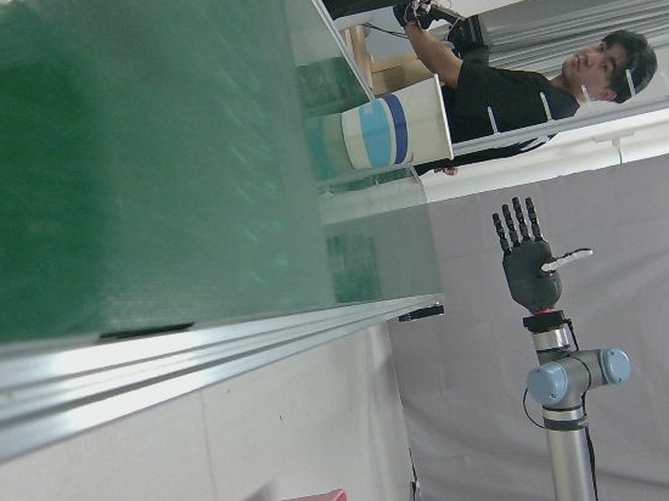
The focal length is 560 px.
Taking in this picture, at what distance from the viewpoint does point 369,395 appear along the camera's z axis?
4.191 ft

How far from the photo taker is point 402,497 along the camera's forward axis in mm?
1415

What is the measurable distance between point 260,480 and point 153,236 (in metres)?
0.575

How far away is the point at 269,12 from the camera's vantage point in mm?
323

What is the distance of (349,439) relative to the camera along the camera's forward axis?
3.464ft

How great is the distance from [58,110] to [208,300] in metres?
0.078

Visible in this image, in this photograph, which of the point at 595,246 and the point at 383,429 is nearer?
the point at 383,429

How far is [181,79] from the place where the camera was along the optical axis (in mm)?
195

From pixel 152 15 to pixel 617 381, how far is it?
119.9cm

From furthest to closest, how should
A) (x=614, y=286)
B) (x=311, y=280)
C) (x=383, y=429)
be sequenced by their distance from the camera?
(x=614, y=286) → (x=383, y=429) → (x=311, y=280)

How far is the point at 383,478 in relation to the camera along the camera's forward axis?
1.262 meters

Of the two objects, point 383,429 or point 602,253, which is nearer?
point 383,429

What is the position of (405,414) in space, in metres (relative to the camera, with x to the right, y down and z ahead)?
(0.209, 0.482, 1.658)

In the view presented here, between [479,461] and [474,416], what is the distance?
126 mm

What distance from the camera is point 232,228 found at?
0.215 meters

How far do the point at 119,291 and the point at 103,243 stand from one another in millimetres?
13

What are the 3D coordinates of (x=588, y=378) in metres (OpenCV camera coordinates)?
(0.506, 0.256, 1.133)

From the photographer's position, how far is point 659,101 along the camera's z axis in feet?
4.933

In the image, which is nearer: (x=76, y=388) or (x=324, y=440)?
(x=76, y=388)

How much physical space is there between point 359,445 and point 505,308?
681 millimetres

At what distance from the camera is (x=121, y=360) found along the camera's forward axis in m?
0.139

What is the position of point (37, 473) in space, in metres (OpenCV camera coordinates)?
(-0.190, 0.143, 0.351)

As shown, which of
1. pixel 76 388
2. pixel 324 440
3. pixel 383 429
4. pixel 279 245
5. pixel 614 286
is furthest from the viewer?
pixel 614 286
